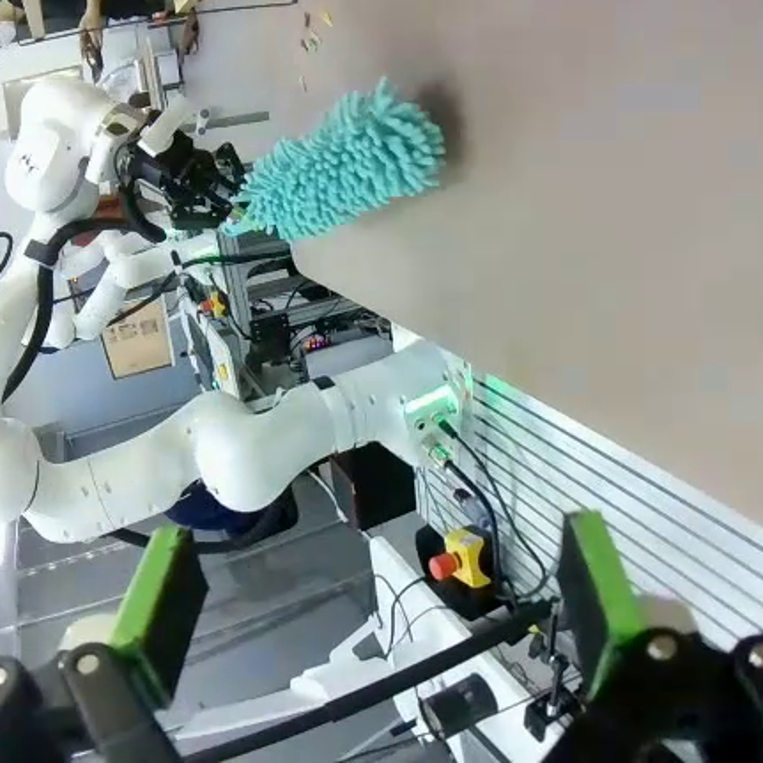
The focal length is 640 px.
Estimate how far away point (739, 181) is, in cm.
30.0
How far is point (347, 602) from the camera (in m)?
3.702
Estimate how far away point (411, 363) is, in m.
0.952
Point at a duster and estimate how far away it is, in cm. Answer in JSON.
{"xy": [346, 170], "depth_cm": 57.4}
